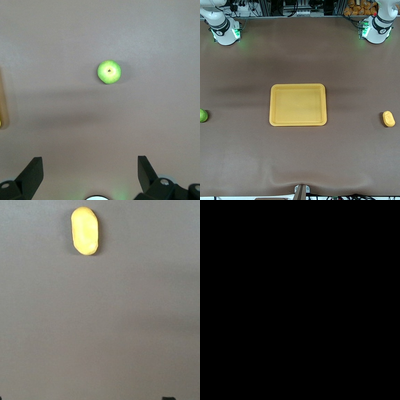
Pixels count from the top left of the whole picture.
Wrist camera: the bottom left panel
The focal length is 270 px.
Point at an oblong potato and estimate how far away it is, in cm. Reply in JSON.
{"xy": [85, 230], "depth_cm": 52.3}
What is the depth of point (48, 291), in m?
0.62
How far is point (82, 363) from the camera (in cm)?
66.1
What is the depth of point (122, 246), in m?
0.58
